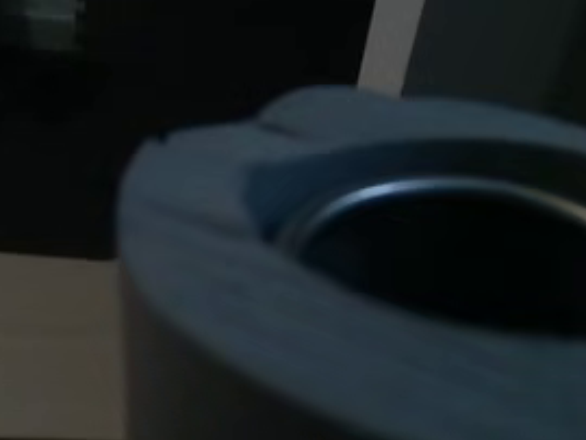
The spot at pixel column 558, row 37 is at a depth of 637 millimeters.
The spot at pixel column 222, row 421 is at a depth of 71 millimeters.
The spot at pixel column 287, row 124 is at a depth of 102 millimeters.
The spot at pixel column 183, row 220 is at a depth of 81 millimeters.
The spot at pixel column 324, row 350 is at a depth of 69 millimeters.
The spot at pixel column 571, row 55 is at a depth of 640 millimeters.
